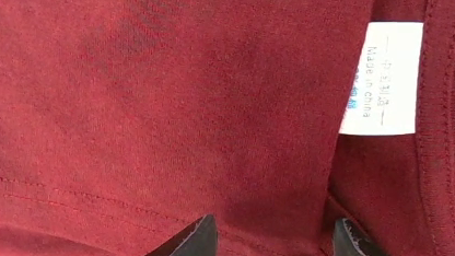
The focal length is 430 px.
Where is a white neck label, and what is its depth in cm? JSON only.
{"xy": [385, 77], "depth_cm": 11.8}
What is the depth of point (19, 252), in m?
0.189
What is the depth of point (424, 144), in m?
0.125
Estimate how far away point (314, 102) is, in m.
0.124
